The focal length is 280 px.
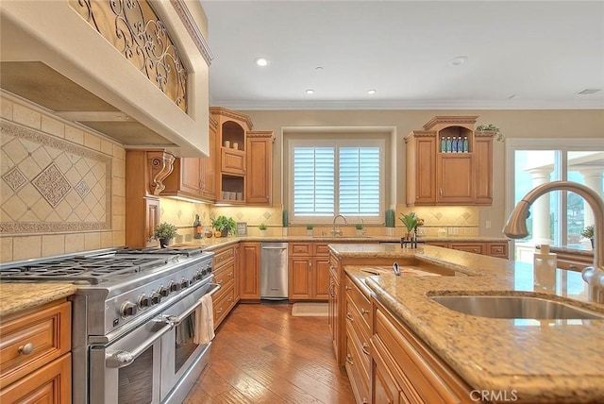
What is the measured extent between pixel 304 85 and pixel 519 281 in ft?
11.7

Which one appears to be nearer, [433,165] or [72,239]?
[72,239]

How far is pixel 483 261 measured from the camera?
1827 millimetres

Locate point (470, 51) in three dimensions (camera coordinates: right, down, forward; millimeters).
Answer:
(1903, -1701, 3215)

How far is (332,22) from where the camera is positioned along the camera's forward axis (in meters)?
2.72

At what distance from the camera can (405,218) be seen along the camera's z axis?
12.3ft

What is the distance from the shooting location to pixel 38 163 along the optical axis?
5.32ft

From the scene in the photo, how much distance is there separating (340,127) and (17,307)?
4397 millimetres

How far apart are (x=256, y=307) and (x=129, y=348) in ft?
8.76

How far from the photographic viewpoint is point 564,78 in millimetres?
3873

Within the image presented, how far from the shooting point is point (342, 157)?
4.89m

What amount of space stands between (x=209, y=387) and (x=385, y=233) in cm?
346

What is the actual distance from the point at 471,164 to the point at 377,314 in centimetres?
397

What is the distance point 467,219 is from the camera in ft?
15.3

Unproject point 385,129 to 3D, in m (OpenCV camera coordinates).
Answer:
(1.40, -1.21, 4.77)

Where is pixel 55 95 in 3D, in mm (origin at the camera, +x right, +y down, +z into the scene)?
(-1264, -544, 1458)

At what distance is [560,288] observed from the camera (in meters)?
1.12

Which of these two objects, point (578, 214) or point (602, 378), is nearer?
point (602, 378)

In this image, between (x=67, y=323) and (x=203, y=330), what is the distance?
1.05 meters

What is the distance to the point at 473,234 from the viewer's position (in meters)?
4.62

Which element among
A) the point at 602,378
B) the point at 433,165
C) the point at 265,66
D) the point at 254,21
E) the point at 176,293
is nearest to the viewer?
the point at 602,378

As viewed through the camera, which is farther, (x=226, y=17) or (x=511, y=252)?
(x=511, y=252)

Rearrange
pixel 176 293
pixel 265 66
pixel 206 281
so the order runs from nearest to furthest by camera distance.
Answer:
pixel 176 293
pixel 206 281
pixel 265 66
